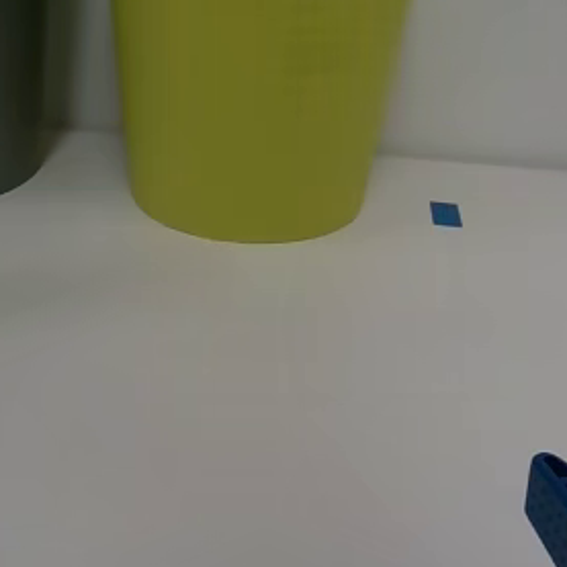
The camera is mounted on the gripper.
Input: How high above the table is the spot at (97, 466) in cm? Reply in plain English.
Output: Its height is 0.0cm.
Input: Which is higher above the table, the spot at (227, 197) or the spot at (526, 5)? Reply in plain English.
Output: It's the spot at (526, 5).
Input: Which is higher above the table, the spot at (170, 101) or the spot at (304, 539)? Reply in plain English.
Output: The spot at (170, 101) is higher.
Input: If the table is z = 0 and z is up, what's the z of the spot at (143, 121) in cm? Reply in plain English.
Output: It's 6.5cm up.
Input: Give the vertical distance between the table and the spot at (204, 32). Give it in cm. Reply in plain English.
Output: Its height is 12.6cm.
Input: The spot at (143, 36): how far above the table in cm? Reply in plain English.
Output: It's 11.8cm up.
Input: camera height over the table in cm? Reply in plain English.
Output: It's 22.3cm up.
